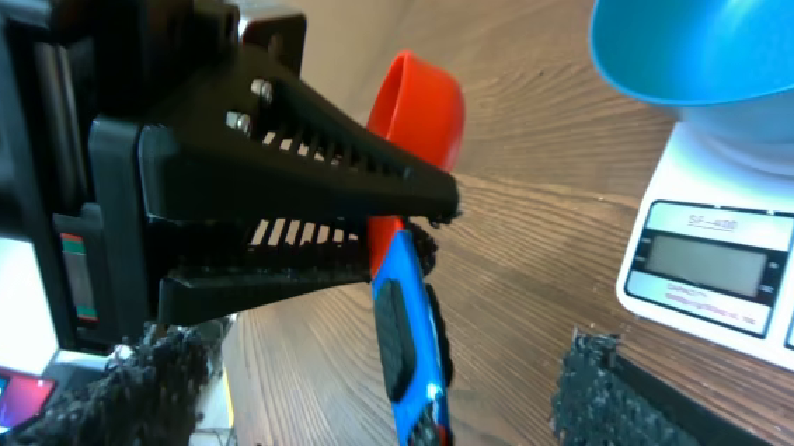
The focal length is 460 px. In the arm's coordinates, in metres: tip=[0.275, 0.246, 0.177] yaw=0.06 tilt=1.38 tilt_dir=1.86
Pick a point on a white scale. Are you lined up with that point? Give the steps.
White scale: at (730, 275)
Spot straight below the gripper: (390, 360)
Offset right in the picture ~ 0.041 m
Offset up in the picture ~ 0.084 m
Picture right, in the arm's axes = (cos(yaw), sin(yaw)) = (cos(0.06), sin(0.06)) = (0.998, 0.060)
Picture up, in the arm's axes = (-sin(yaw), cos(yaw)) = (-0.060, 0.998)
Move = offset right * picture right + offset up * picture up = 0.041 * (0.998, 0.060) + 0.084 * (-0.060, 0.998) = (0.036, 0.086) m
Goal = tip + move = (0.275, 0.246) + (0.036, 0.086) = (0.311, 0.332) m
Distance to move = sqrt(0.036**2 + 0.086**2) = 0.093 m
Lined up (within 0.02 m)? 0.093 >= 0.02, so no
